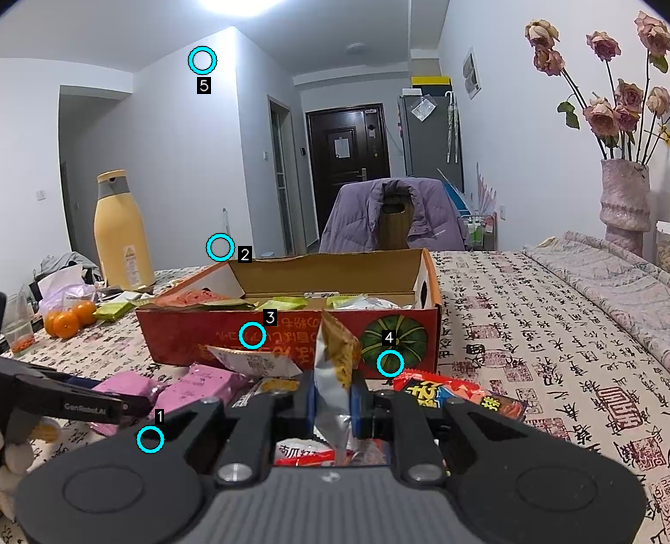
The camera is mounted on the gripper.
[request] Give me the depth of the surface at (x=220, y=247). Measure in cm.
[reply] 298.4 centimetres.
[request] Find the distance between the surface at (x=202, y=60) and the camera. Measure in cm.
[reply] 249.8 centimetres.
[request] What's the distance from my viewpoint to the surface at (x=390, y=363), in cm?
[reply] 26.9 centimetres.
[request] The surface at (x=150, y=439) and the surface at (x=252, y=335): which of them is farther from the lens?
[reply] The surface at (x=252, y=335).
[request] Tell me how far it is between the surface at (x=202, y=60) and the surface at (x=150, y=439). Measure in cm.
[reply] 348.0 centimetres.
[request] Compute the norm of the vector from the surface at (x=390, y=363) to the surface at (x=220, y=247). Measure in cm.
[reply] 296.6 centimetres.
